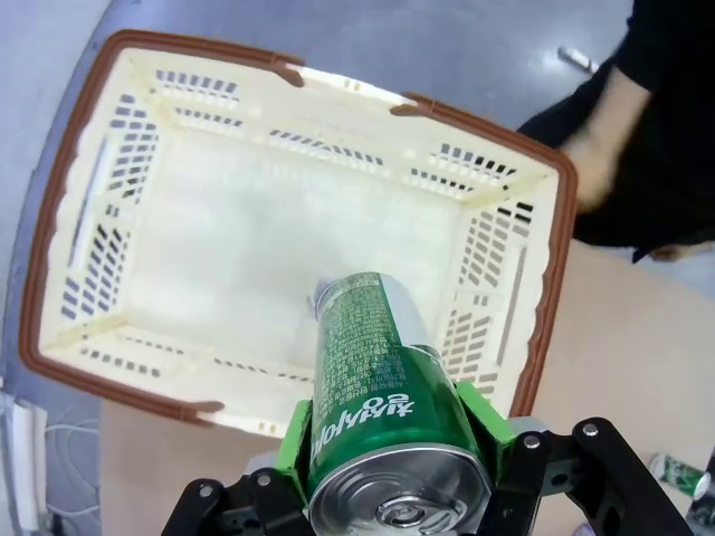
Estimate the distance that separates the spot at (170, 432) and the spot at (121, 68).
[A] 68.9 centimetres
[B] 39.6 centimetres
[B] 39.6 centimetres
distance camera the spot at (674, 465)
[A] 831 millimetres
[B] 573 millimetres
[B] 573 millimetres
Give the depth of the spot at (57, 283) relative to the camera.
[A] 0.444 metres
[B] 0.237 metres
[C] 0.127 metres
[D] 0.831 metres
[B] 0.237 metres
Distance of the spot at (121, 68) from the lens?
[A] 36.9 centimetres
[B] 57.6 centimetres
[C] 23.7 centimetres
[C] 23.7 centimetres
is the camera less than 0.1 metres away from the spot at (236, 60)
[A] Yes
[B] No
[B] No
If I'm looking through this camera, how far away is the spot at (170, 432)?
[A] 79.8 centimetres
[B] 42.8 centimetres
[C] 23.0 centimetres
[B] 42.8 centimetres
